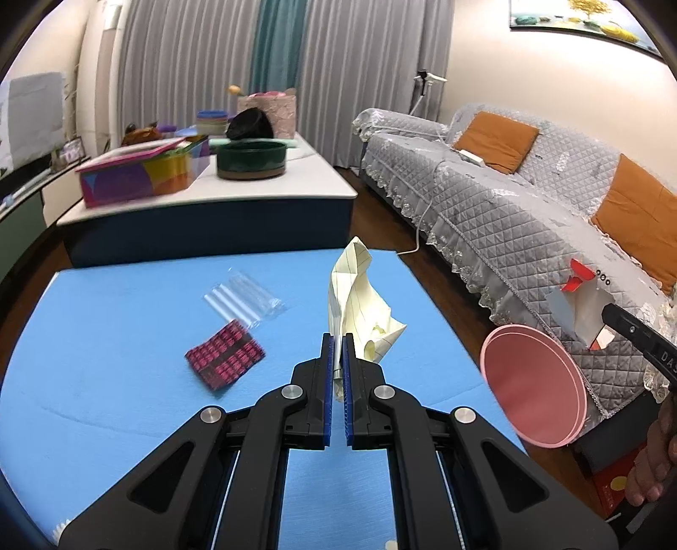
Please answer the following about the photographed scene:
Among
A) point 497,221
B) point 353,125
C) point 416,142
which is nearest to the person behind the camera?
point 497,221

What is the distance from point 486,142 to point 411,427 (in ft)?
5.413

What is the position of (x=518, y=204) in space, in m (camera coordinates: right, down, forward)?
(0.532, -0.211, 0.616)

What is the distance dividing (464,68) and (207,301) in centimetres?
250.7

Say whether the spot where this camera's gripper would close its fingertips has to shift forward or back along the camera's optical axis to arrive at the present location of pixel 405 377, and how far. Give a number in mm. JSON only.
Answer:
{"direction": "forward", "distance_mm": 135}

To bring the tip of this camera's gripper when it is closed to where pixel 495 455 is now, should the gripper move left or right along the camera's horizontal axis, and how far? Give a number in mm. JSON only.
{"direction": "right", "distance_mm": 42}

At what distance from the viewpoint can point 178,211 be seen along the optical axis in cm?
34.5

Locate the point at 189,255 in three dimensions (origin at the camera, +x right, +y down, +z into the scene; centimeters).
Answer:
(-25.4, -3.4, 39.0)

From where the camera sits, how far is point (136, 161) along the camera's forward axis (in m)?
0.298

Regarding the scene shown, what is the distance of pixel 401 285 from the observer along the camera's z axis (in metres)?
0.401

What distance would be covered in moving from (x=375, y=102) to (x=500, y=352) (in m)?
2.229

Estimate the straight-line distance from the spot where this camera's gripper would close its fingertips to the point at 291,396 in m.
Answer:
0.057

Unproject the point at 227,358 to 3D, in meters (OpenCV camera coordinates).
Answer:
(-0.114, 0.085, 0.242)

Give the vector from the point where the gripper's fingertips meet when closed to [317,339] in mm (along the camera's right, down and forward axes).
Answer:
(-24, 39, 166)

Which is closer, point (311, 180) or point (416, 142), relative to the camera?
point (311, 180)

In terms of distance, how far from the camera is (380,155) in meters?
1.437

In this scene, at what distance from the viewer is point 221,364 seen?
233mm

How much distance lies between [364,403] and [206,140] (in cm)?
60.5

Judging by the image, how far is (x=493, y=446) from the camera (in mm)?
49

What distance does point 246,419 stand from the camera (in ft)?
0.233

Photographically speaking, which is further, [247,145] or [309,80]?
[309,80]

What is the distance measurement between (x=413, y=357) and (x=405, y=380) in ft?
0.118

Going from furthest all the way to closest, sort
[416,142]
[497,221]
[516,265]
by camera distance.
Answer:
[416,142] > [497,221] > [516,265]

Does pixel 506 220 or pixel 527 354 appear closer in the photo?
pixel 527 354

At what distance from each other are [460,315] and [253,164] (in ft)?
2.575

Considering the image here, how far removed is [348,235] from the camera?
0.460m

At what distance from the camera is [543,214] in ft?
1.875
